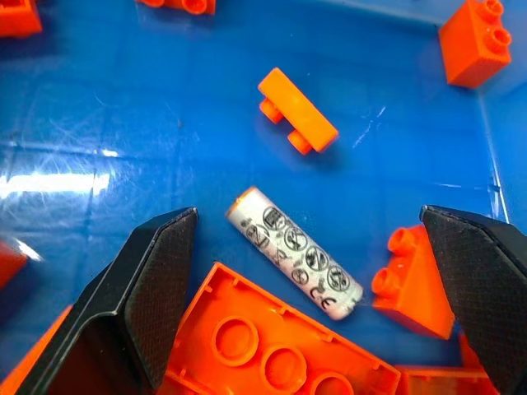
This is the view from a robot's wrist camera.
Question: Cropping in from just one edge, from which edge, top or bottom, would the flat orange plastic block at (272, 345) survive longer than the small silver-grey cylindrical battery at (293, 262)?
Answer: top

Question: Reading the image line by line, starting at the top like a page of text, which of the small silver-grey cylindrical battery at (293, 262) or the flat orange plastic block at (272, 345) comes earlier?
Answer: the small silver-grey cylindrical battery

